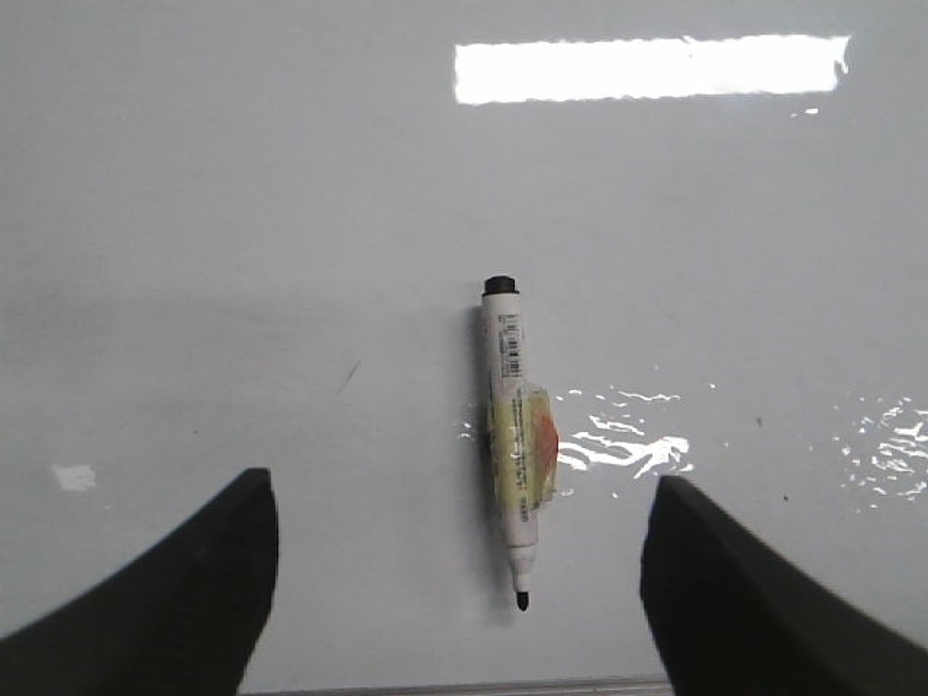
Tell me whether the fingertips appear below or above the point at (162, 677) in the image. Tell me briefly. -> In the image, the fingertips are above the point at (162, 677).
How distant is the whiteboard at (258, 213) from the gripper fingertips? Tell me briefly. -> 0.227 metres in a straight line.
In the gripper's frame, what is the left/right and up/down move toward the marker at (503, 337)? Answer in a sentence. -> Go 0.018 metres to the right and 0.035 metres down.
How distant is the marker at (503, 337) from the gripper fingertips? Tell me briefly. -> 0.171 metres in a straight line.
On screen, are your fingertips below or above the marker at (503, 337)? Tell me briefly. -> In the photo, the fingertips are below the marker at (503, 337).
